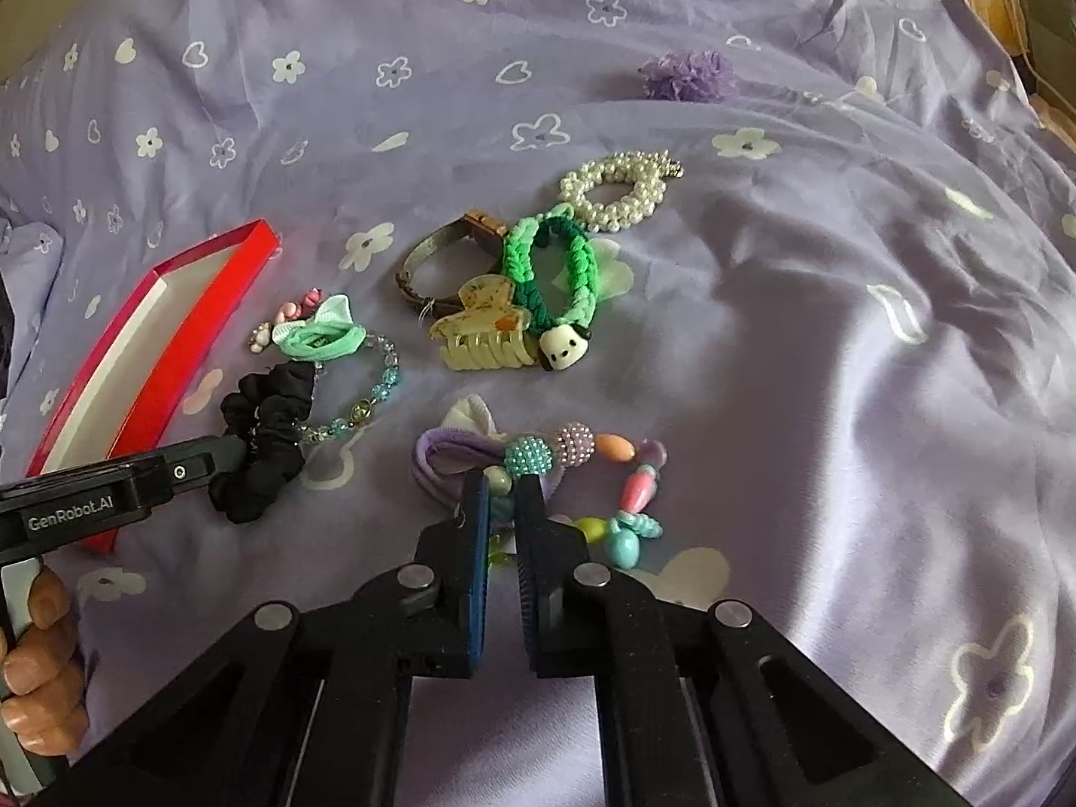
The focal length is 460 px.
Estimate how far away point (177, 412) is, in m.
0.247
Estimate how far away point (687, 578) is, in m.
0.103
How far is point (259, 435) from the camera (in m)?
0.174
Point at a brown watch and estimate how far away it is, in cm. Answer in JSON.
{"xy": [487, 231], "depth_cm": 22.3}
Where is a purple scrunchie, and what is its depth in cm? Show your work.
Position in the image: (471, 449)
Opposite edges: (441, 503), (467, 430)
Size in the image = √((467 − 441)² + (503 − 430)²) = 77 px
Physical size ≈ 2.6 cm
Distance from the camera = focal length × physical size / size in the image = 460 × 2.6 / 77 = 15.5 cm
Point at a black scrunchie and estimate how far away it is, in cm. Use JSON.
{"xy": [270, 405], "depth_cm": 18.1}
